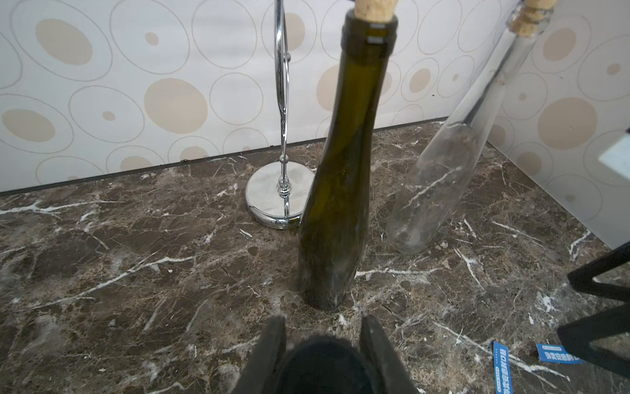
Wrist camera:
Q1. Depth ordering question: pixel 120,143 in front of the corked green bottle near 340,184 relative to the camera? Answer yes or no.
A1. no

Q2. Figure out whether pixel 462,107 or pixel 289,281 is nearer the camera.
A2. pixel 462,107

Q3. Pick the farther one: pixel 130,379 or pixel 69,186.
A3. pixel 69,186

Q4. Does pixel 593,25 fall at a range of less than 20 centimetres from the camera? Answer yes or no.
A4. no

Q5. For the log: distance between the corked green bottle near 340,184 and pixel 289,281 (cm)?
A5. roughly 23.3 centimetres

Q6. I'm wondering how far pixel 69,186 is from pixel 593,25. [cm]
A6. roughly 103.0 centimetres

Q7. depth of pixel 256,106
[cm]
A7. roughly 52.2 centimetres

